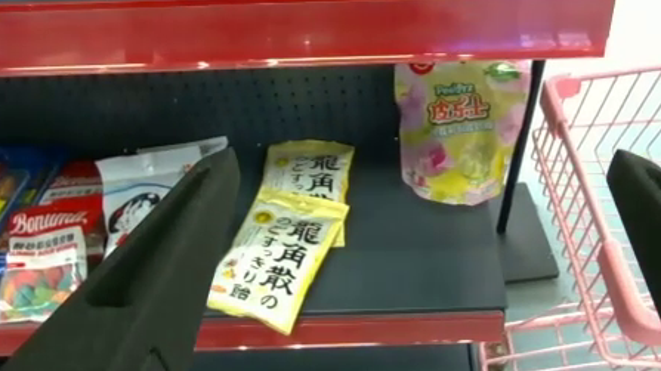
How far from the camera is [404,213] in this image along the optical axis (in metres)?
0.677

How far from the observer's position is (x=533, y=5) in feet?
0.879

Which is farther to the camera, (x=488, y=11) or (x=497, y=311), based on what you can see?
(x=497, y=311)

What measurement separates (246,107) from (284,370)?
0.518 metres

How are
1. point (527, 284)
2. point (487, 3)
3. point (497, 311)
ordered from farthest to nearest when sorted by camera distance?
point (527, 284)
point (497, 311)
point (487, 3)

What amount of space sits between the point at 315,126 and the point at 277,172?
0.301 feet

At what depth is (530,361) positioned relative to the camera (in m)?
0.979

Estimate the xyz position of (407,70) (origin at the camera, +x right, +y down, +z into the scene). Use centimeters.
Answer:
(9.8, -14.6, 61.1)

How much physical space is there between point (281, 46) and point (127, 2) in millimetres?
89

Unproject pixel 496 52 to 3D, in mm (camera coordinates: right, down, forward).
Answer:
(99, -79, 282)

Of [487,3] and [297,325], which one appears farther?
[297,325]

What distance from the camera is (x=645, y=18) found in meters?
1.923

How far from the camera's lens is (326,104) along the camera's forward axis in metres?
0.716

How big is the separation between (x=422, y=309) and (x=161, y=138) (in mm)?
482

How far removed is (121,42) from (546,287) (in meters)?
1.072

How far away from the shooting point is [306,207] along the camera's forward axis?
26.56 inches

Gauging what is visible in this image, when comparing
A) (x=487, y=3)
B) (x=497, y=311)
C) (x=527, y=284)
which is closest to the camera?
(x=487, y=3)

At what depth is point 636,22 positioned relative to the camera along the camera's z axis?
1.904 meters

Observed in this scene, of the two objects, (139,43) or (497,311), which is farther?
(497,311)

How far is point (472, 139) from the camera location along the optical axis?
618 millimetres

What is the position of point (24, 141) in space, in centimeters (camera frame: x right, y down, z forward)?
(-47.6, -7.0, 81.9)

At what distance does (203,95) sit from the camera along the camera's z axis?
725 mm

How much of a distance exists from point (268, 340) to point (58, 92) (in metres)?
0.474
